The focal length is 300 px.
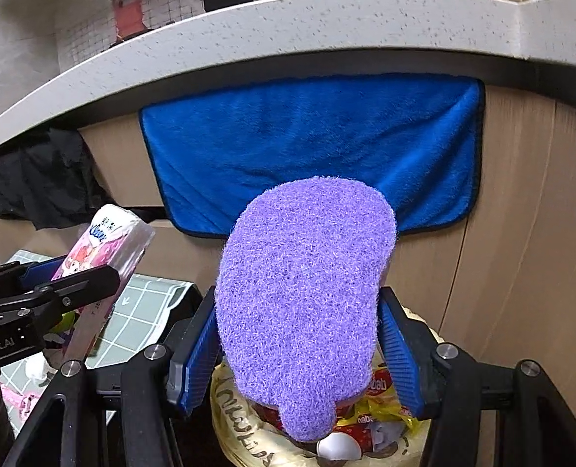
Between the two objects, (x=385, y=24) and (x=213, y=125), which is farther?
(x=213, y=125)

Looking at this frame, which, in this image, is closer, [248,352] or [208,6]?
[248,352]

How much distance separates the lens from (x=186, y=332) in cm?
8.9

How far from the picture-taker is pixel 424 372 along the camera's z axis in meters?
0.070

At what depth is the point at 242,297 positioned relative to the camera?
0.101 meters

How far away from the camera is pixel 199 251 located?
0.394 m

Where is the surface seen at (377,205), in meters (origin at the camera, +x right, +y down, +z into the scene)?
(0.037, -0.011, 0.120)

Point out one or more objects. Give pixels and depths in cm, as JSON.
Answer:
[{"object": "purple sponge", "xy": [306, 312], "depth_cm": 9.6}]

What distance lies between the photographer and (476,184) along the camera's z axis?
0.259m

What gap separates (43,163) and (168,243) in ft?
0.886

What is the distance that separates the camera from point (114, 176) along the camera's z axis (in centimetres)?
36.4

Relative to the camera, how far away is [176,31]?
22.4 centimetres

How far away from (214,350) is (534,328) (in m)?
0.277

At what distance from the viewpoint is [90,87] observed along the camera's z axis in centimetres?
27.2

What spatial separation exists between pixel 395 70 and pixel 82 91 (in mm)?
351

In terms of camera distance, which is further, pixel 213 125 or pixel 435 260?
pixel 435 260

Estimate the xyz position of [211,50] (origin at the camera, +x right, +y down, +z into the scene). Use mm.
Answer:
(-70, -163, 231)

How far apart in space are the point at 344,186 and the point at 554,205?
202 millimetres
